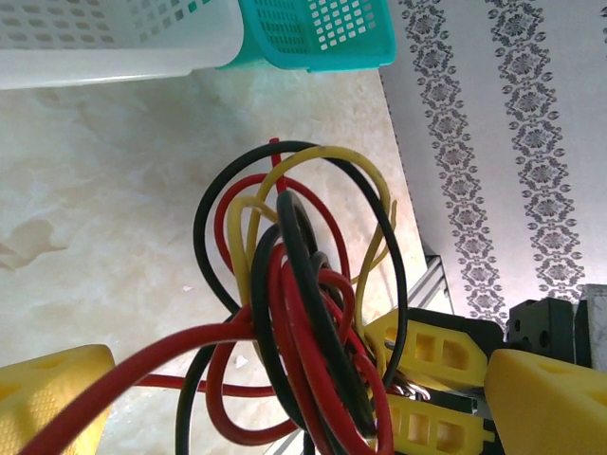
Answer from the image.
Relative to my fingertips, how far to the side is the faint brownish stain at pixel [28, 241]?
7 inches to the left to line up with the faint brownish stain at pixel [28, 241].
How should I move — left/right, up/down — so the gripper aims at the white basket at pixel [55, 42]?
Approximately 7 inches to the left and 3 inches up.
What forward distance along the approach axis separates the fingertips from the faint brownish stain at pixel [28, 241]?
Something like 6 inches.
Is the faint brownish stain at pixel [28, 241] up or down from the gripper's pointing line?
In the gripper's frame, pointing straight at the faint brownish stain at pixel [28, 241] requires the gripper to move down.
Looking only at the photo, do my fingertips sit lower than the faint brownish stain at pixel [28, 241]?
Yes.
